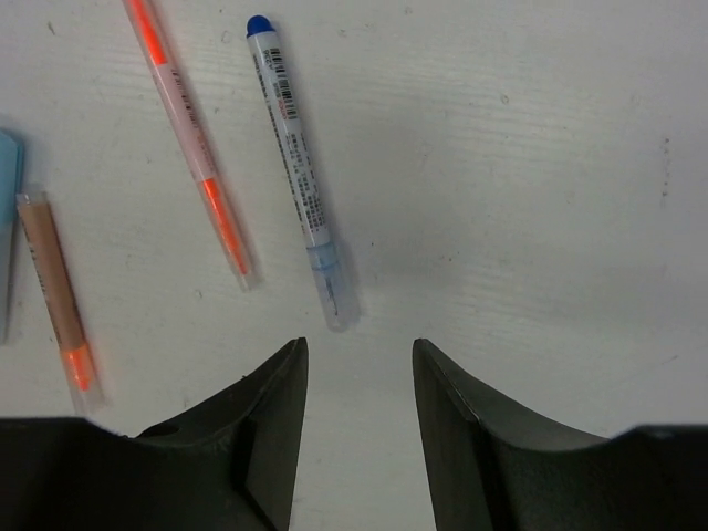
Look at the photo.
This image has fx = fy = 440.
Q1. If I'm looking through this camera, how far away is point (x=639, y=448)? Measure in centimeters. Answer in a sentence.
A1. Point (x=639, y=448) is at a depth of 3.5 cm.

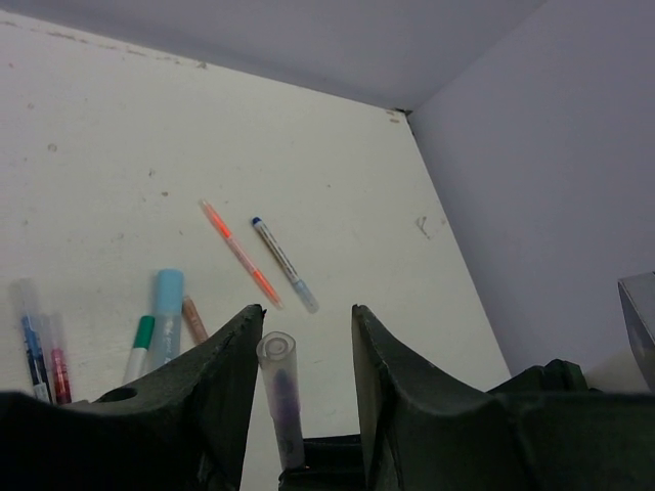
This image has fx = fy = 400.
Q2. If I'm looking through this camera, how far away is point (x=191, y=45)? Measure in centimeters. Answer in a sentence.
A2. Point (x=191, y=45) is at a depth of 53.8 cm.

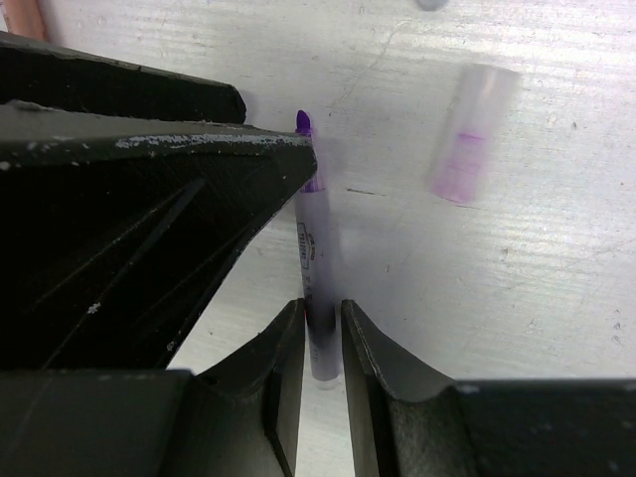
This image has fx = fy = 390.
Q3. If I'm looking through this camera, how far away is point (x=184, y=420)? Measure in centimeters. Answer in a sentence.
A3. Point (x=184, y=420) is at a depth of 3.6 cm.

